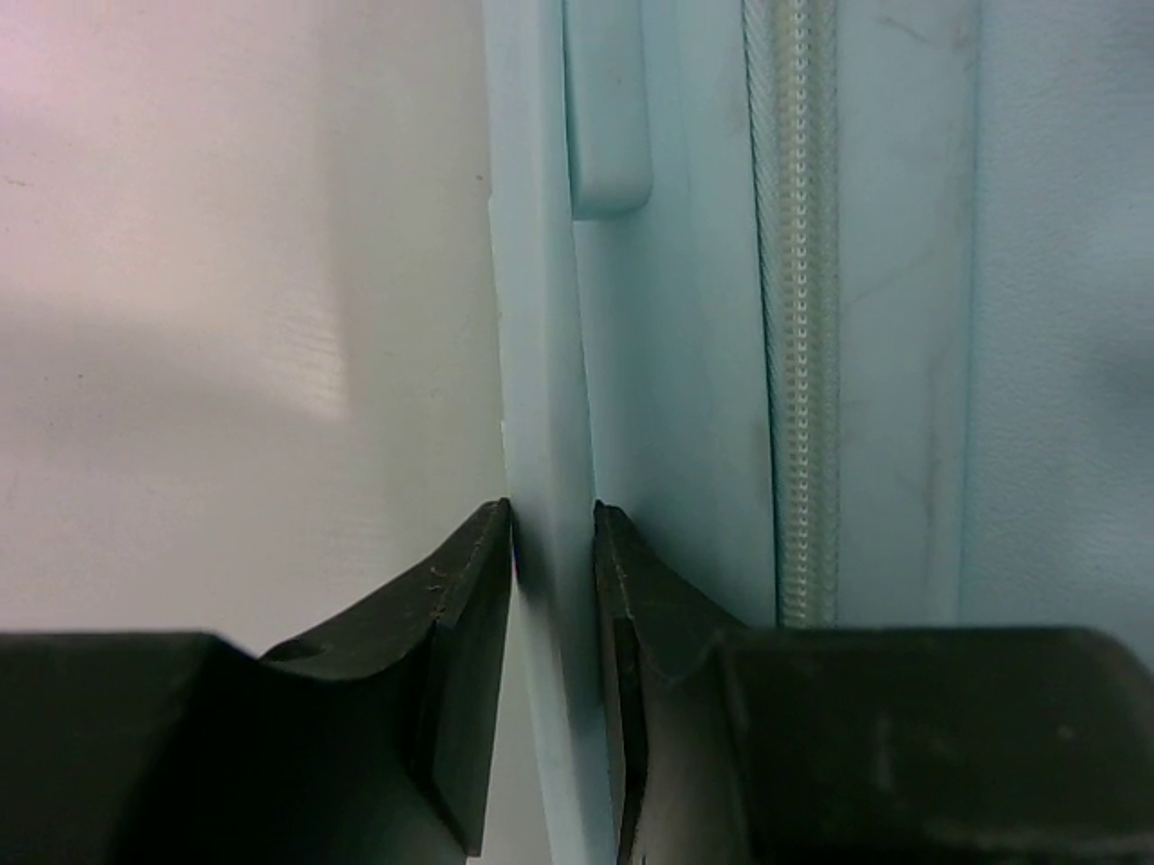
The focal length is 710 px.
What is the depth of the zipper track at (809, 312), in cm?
9.9
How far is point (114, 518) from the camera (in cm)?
16.5
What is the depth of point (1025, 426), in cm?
9.5
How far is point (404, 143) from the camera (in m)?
0.183
